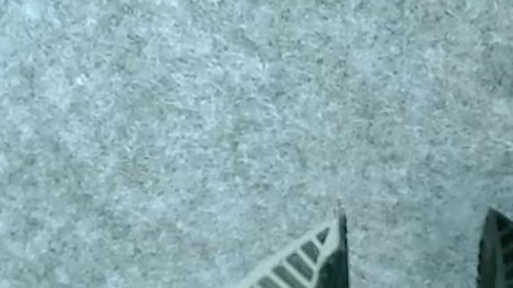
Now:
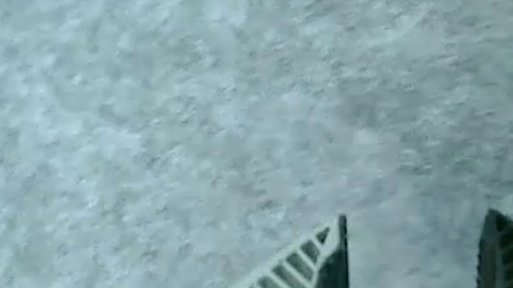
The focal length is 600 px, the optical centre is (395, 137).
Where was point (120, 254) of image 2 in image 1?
[223, 185]
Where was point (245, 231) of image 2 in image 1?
[357, 183]
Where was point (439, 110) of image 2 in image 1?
out of view
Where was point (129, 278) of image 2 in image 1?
[228, 211]
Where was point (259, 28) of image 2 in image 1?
out of view
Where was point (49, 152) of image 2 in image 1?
[166, 68]
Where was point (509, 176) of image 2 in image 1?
out of view
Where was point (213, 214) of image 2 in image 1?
[327, 159]
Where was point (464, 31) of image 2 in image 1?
out of view
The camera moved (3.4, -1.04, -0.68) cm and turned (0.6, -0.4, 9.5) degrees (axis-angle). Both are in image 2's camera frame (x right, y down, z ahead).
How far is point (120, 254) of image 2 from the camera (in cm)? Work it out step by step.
Match in image 1: (223, 185)
Lens distortion: small
With the camera's turn undone = (223, 185) rotated by (-0.6, 0.4, -9.5) degrees = (238, 219)
Disparity in x = 238 - 120 = 118 px
Pixels from centre = 238 - 395 = -157 px
Depth = (focal length * move right - pixels from centre * move ahead) / disparity = (600 * 3.4 - (-157) * (-0.68)) / 118 = (2040 - 106.76) / 118 = 1933.24 / 118 = 16.4 cm
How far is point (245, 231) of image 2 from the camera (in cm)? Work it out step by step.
Match in image 1: (357, 183)
Lens distortion: small
With the camera's turn undone = (357, 183) rotated by (-0.6, 0.4, -9.5) degrees = (370, 195)
Disparity in x = 370 - 245 = 125 px
Pixels from centre = 370 - 395 = -25 px
Depth = (focal length * move right - pixels from centre * move ahead) / disparity = (600 * 3.4 - (-25) * (-0.68)) / 125 = (2040 - 17) / 125 = 2023 / 125 = 16.2 cm
